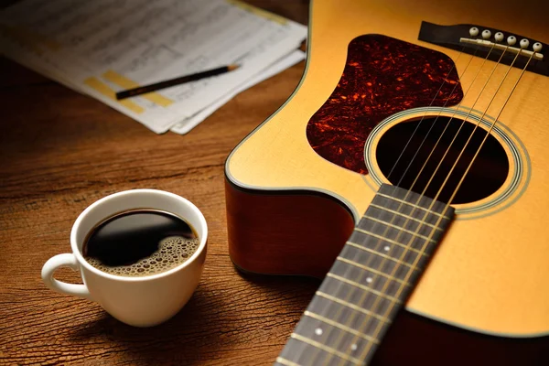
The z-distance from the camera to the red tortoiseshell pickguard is 732mm.
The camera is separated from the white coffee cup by 613mm.
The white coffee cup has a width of 94mm.
